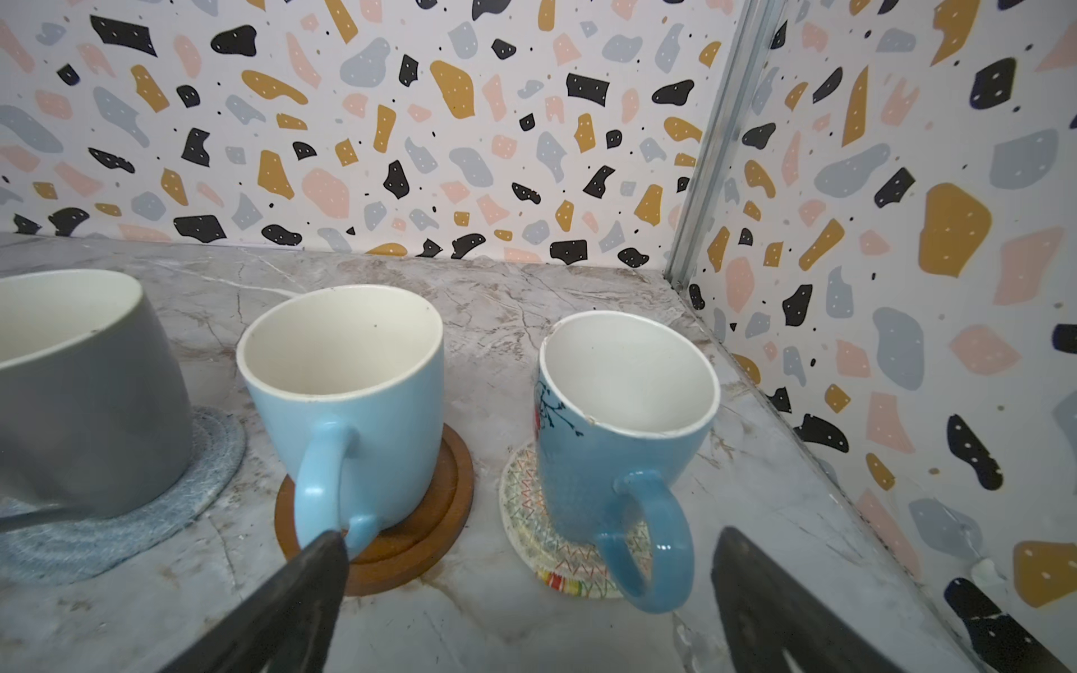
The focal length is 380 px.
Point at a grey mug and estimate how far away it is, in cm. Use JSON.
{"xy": [95, 405], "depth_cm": 16.4}
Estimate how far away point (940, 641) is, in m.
0.196
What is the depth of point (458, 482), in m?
0.229
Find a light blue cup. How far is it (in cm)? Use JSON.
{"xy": [342, 356], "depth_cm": 20.8}
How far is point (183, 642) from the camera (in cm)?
16.6
